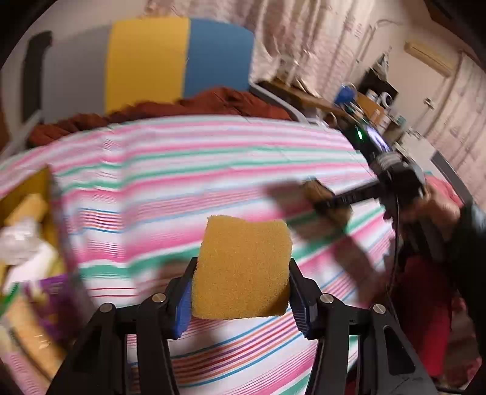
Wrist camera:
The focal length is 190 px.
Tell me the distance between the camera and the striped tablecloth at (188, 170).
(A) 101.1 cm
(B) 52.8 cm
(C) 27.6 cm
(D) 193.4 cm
(C)
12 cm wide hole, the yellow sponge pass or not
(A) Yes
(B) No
(A)
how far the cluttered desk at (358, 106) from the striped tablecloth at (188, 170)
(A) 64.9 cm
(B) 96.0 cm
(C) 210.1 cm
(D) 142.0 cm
(C)
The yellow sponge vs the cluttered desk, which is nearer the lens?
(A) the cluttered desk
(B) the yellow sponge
(B)
